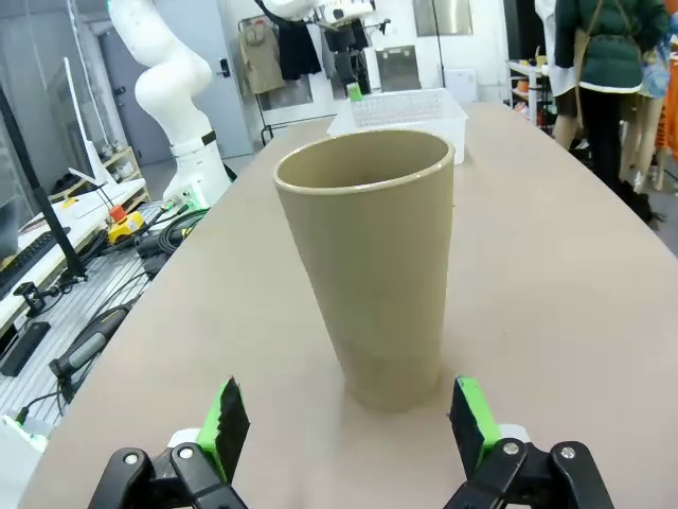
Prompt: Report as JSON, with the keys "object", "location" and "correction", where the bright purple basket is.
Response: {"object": "basket", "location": "on the table, behind the cup", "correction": "the basket is white, not bright purple"}

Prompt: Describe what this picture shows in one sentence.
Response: A tan cup stands on a long beige table in front of a gripper's two open fingers, with a white basket, a white robot arm and people in the workspace behind it.

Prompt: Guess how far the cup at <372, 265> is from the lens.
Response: Approximately 16.3cm.

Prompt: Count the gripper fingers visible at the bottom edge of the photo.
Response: There are two gripper fingers.

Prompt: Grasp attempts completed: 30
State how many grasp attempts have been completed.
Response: 30 grasp attempts

